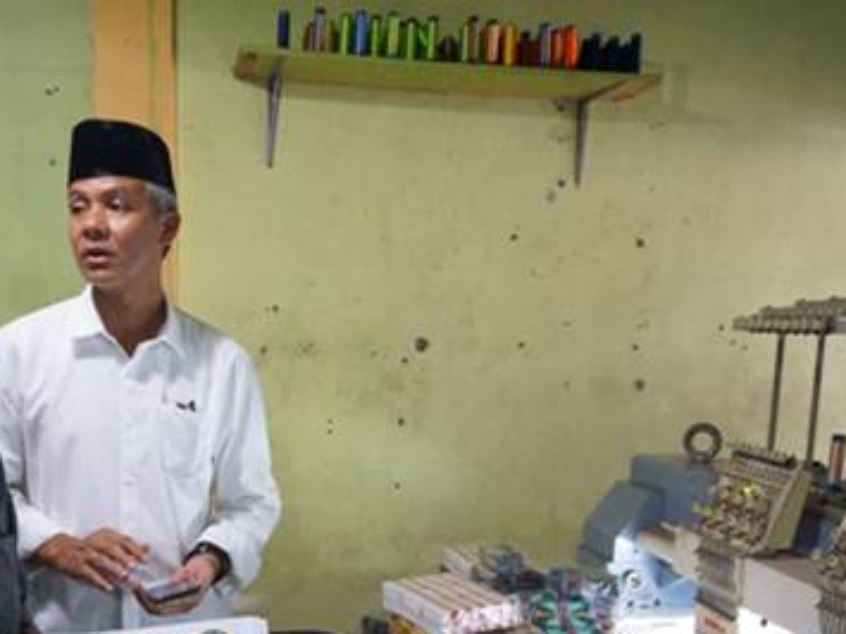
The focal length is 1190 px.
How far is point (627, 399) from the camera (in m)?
3.569
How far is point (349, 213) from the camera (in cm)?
329.3
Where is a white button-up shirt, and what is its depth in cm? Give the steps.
Location: (127, 449)
Edges: (15, 320), (244, 585)
Size in pixels = sqrt((244 - 15)**2 + (585 - 320)**2) = 350 px
True size ~ 70.2 cm
Distance from the camera = focal length * true size / size in pixels = 1190 * 70.2 / 350 = 238.7 cm
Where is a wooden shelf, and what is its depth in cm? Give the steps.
Location: (439, 75)
Edges: (234, 65), (654, 84)
Size in pixels = sqrt((654 - 234)**2 + (84 - 65)**2) = 420 px
True size ~ 111.0 cm
Distance from the camera = focal length * true size / size in pixels = 1190 * 111.0 / 420 = 314.5 cm
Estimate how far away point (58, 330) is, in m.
2.393
